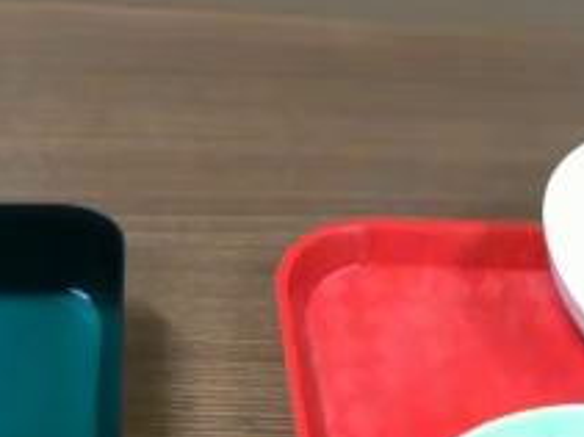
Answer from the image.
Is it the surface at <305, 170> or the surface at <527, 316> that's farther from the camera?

The surface at <305, 170>.

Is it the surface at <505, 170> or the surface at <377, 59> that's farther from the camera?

The surface at <377, 59>.

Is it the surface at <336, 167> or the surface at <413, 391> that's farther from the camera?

The surface at <336, 167>.

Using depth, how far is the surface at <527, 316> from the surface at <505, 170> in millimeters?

~115mm.

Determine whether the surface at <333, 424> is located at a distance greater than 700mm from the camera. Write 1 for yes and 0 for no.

0

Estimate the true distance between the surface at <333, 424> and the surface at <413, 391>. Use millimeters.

~36mm.

